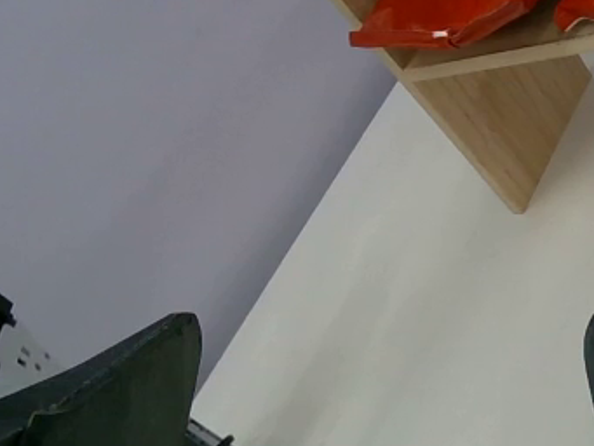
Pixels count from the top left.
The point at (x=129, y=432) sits 12 cm from the camera.
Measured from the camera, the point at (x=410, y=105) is 101 cm away.
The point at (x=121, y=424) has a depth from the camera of 11 cm.
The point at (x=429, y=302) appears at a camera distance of 72 cm.
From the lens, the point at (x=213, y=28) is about 96 cm away.
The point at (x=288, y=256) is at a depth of 99 cm.
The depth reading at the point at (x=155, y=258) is 95 cm.
